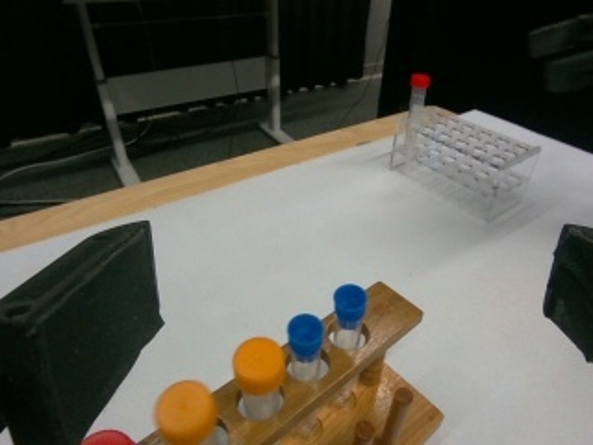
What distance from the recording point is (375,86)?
9.126 ft

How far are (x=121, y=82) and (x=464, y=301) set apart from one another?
1.66 metres

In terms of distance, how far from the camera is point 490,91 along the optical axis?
1.17 meters

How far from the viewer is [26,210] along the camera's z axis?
1.56m

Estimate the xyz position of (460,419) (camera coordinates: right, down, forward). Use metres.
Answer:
(0.112, 0.134, 0.267)

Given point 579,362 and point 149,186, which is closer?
point 579,362

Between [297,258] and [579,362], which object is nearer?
[579,362]

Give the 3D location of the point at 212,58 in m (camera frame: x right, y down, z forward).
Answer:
(-0.427, -0.834, 2.060)

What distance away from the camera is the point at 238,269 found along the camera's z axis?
0.39 metres

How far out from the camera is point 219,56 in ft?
6.81

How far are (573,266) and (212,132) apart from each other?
7.075ft

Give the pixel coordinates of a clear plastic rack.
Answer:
[471,158]

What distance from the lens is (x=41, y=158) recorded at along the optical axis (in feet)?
6.05

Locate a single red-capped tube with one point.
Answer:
(419, 88)

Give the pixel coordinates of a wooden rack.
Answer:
(365, 369)

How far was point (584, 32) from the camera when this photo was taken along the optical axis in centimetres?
36.0

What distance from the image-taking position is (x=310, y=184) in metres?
0.52

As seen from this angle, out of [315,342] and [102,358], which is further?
[315,342]

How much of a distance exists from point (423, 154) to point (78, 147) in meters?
1.88

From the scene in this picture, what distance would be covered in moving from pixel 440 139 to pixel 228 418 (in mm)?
404
